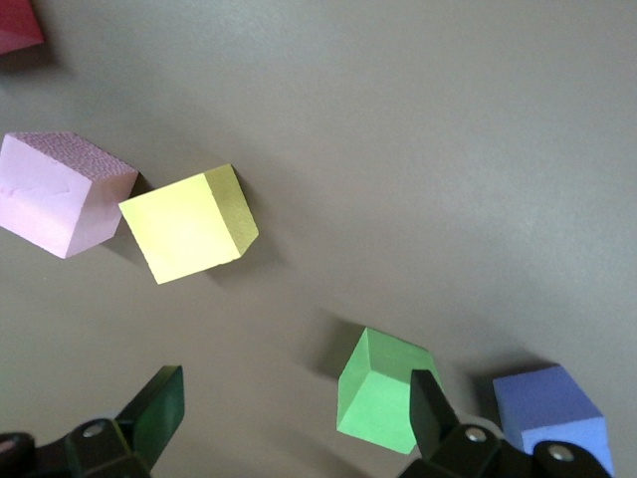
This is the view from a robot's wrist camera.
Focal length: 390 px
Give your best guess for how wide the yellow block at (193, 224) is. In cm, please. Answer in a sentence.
The yellow block at (193, 224) has a width of 8.0 cm.
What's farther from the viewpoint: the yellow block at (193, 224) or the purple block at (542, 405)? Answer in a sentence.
Of the yellow block at (193, 224) and the purple block at (542, 405), the one with the larger depth is the purple block.
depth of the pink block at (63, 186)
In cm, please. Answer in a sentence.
The pink block at (63, 186) is at a depth of 24.9 cm.
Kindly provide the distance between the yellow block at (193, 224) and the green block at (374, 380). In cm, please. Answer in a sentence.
Going straight from the yellow block at (193, 224) to the green block at (374, 380) covers 16.6 cm.
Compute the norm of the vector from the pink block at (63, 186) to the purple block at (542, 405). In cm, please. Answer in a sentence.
The pink block at (63, 186) and the purple block at (542, 405) are 37.8 cm apart.
